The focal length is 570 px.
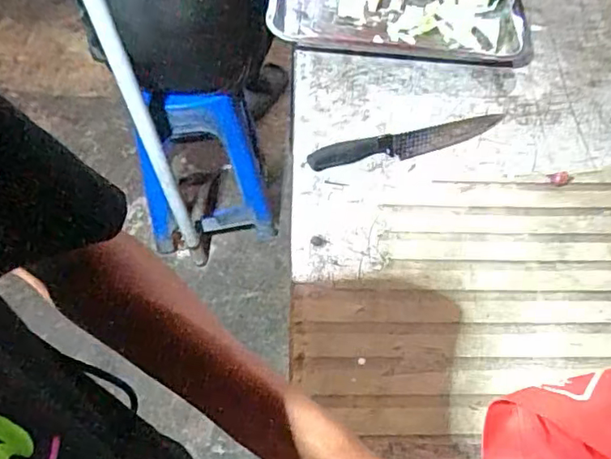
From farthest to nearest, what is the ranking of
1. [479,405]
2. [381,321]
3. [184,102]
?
[184,102], [381,321], [479,405]

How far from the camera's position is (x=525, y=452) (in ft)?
1.473

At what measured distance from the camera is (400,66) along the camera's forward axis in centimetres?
87.4

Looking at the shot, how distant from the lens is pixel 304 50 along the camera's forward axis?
87.6 cm

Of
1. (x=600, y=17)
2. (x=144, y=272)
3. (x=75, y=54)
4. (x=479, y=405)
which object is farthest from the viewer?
(x=75, y=54)

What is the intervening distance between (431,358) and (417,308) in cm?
6.2

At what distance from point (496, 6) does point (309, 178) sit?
50.2 cm

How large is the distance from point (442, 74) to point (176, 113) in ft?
2.313

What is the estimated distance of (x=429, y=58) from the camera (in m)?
0.888

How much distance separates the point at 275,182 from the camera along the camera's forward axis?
1932 millimetres

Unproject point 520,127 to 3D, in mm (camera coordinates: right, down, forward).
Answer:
(311, -146, 807)

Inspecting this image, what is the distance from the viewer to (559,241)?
2.241 feet

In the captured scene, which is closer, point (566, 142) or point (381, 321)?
point (381, 321)

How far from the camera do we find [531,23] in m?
0.972

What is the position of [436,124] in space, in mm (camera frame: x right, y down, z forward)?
(187, -148, 805)

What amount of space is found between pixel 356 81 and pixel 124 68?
0.552 meters

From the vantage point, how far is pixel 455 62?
88.7cm

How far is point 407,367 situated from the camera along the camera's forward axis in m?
0.580

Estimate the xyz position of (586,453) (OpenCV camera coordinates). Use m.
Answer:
(0.224, 0.179, 0.424)

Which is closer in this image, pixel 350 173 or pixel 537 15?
pixel 350 173

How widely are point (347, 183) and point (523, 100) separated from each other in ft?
1.071

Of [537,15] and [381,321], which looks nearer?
[381,321]

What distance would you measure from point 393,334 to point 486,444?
16.7 centimetres
